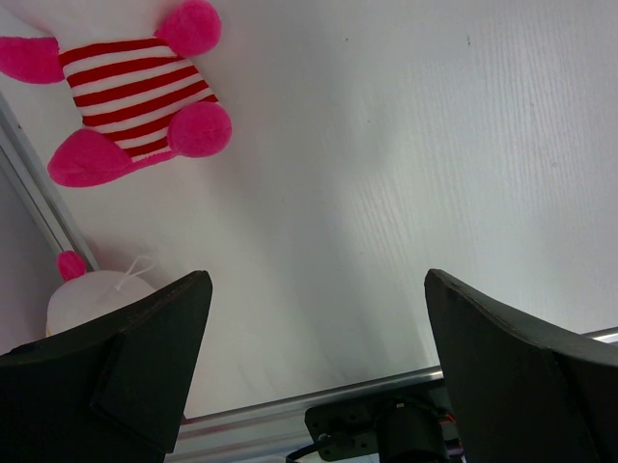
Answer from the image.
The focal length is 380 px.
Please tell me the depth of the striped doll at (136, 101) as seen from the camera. 0.230 metres
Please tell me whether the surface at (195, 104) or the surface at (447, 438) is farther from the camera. The surface at (447, 438)
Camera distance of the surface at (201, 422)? 0.407 metres
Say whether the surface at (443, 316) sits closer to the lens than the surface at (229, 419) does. Yes
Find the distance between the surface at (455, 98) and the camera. 0.278 metres
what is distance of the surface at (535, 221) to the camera 0.308 metres
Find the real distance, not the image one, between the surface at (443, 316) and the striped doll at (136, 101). 0.214 metres
